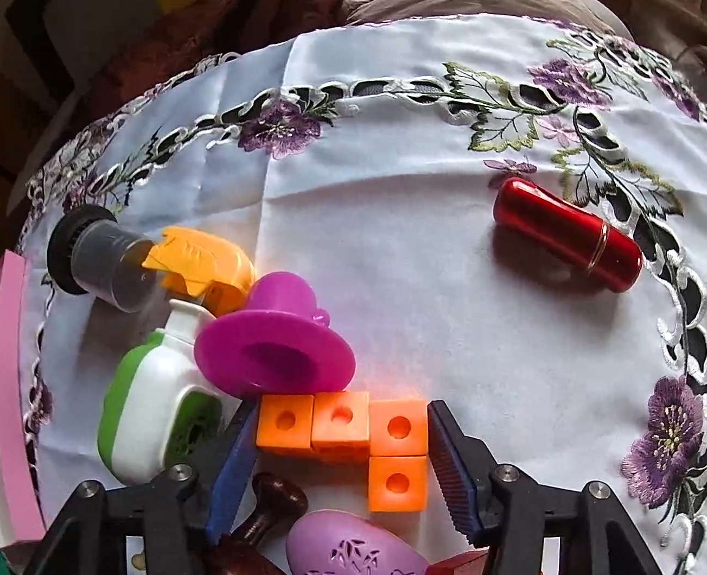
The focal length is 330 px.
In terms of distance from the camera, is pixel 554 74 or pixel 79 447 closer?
pixel 79 447

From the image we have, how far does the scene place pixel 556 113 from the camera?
16.4cm

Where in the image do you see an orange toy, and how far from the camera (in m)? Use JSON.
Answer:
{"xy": [203, 265], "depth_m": 0.137}

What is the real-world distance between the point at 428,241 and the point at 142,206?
0.20 metres

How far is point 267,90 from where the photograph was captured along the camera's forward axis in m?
0.22

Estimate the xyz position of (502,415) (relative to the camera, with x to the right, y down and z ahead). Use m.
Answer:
(0.059, 0.049, 0.114)

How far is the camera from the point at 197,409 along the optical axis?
0.11 meters

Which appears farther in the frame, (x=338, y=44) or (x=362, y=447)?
(x=338, y=44)

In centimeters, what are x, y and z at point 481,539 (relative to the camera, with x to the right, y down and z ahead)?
(3.1, 5.8, 5.7)

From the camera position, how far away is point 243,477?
86 millimetres

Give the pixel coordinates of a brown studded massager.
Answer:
[253,556]

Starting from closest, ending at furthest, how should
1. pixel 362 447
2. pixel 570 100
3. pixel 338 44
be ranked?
pixel 362 447 → pixel 570 100 → pixel 338 44

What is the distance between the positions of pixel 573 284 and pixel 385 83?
0.17 m

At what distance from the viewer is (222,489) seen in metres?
0.07

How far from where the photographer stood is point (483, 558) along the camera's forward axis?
74 millimetres

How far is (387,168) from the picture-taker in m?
0.17

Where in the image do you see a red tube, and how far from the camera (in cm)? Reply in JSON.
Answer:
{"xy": [567, 235], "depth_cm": 11.9}

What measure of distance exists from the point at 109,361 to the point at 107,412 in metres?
0.09

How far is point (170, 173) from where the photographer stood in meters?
0.21

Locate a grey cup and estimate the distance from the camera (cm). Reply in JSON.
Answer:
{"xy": [95, 260], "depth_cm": 13.7}

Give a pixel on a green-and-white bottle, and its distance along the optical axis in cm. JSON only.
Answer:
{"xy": [149, 412], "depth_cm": 9.2}

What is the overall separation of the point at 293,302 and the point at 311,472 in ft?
0.23
